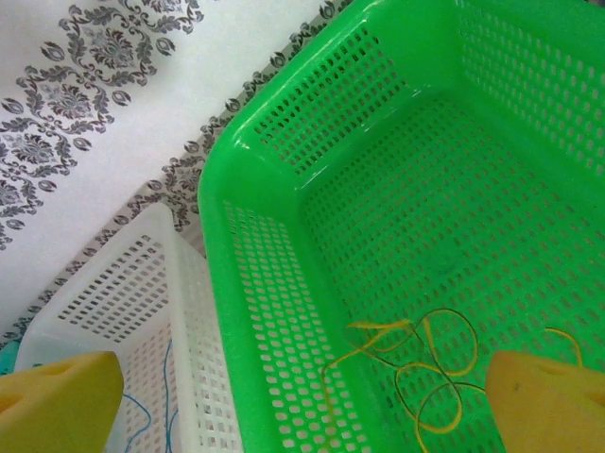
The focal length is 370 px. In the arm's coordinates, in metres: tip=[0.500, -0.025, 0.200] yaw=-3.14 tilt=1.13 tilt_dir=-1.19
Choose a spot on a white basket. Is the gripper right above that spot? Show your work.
White basket: pixel (175, 311)
Going straight down, the gripper lands at: (492, 416)
Error right in the picture: about -0.172 m
Error up in the picture: about 0.071 m
Picture right, in the arm's axes = (cos(yaw), sin(yaw)) = (cos(-3.14), sin(-3.14)) = (-1.000, -0.002)
Picture up, in the arm's axes = (-sin(yaw), cos(yaw)) = (0.002, -1.000)
Move = error right * picture right + error up * picture up = -0.172 * (-1.000, -0.002) + 0.071 * (0.002, -1.000) = (0.172, -0.071) m
Goal = tip + move = (0.500, -0.025) + (0.172, -0.071) = (0.672, -0.096) m
Length of the move = sqrt(0.172^2 + (-0.071)^2) = 0.186 m
Lined up (within 0.02 m)? 0.186 >= 0.02, so no
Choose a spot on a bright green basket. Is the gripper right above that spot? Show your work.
Bright green basket: pixel (222, 217)
Going straight down, the gripper lands at: (492, 416)
Error right in the picture: about -0.149 m
Error up in the picture: about 0.151 m
Picture right, in the arm's axes = (cos(yaw), sin(yaw)) = (cos(-3.14), sin(-3.14)) = (-1.000, -0.002)
Picture up, in the arm's axes = (-sin(yaw), cos(yaw)) = (0.002, -1.000)
Move = error right * picture right + error up * picture up = -0.149 * (-1.000, -0.002) + 0.151 * (0.002, -1.000) = (0.149, -0.151) m
Goal = tip + move = (0.500, -0.025) + (0.149, -0.151) = (0.649, -0.176) m
Length of the move = sqrt(0.149^2 + (-0.151)^2) = 0.212 m
Lined up (within 0.02 m)? 0.212 >= 0.02, so no
